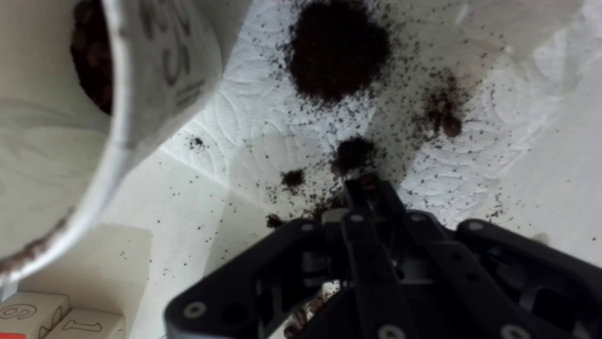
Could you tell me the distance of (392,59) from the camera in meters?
0.15

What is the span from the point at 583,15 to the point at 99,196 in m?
0.19

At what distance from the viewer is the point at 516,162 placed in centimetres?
16.9

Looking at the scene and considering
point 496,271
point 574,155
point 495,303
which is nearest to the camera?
point 495,303

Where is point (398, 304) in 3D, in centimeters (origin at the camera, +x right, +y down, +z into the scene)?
(2.1, 3.0, 7.7)

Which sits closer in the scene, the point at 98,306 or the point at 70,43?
the point at 70,43

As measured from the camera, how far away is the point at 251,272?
3.85 inches

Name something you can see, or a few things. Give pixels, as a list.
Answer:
- white cup (165, 80)

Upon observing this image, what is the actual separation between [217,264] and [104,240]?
0.06 m

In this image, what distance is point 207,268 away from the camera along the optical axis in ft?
0.62

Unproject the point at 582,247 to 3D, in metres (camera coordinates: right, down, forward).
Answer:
(0.146, 0.040, 0.181)

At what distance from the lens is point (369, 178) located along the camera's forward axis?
0.17m

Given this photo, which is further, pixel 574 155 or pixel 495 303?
pixel 574 155

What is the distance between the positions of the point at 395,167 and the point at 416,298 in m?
0.09

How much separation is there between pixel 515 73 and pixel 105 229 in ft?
0.71

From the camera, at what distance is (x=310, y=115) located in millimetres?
163

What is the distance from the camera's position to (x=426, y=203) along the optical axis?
0.17 metres

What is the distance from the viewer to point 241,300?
0.09 metres
